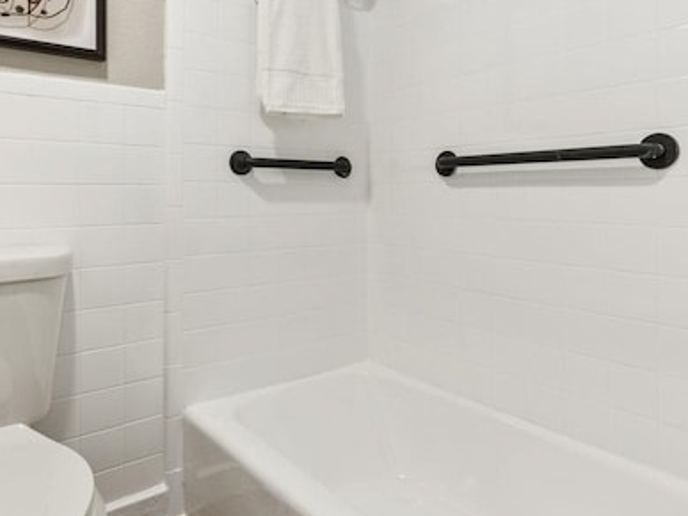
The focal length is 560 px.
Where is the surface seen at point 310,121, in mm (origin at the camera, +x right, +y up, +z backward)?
(-112, 452, -1834)

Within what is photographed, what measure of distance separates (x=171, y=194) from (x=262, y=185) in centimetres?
29

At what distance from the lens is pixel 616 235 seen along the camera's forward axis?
4.38 feet

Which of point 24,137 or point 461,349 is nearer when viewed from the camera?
point 24,137

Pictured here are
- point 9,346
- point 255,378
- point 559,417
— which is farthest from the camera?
point 255,378

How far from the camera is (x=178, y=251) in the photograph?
1624mm

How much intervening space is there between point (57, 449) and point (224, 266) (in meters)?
0.69

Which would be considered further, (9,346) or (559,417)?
(559,417)

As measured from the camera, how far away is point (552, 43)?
142 cm

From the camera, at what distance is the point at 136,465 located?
163 cm

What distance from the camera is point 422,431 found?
5.82ft

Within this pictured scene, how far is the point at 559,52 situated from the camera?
1.40 metres

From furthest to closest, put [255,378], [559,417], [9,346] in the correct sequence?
[255,378]
[559,417]
[9,346]

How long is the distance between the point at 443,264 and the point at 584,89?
65 centimetres

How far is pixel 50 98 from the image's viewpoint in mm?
1376

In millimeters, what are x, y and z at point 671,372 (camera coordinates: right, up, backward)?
(720, -249, -1275)

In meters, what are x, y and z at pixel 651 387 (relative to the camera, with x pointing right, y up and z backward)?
(0.69, -0.29, -1.31)

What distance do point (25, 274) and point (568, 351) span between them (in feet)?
4.26

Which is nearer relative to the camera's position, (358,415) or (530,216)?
(530,216)

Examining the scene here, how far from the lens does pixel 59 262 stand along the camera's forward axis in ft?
4.21

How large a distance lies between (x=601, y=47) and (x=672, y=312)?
63 centimetres

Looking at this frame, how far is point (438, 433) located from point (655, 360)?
2.19ft

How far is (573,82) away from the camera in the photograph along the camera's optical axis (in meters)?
1.38
